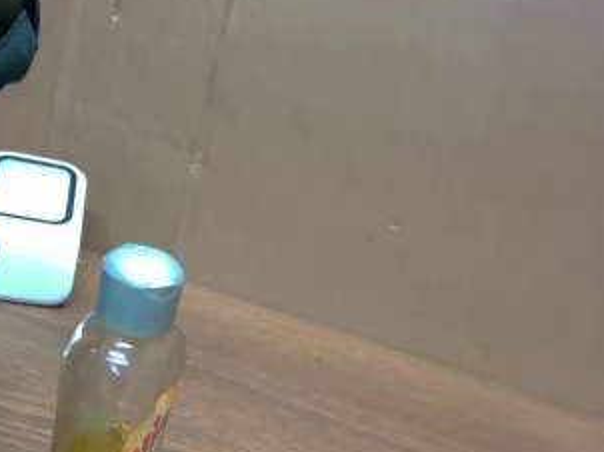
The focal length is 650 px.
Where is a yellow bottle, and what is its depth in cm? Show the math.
Location: (125, 353)
Opposite edges: (57, 418), (158, 443)
Size in pixels = √((158 - 57)² + (443 - 418)²) = 104 px
True size ≈ 4.1 cm
Distance = focal length · true size / size in pixels = 650 · 4.1 / 104 = 25.6 cm
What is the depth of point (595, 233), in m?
0.556
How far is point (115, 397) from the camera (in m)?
0.242
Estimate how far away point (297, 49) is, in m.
0.553
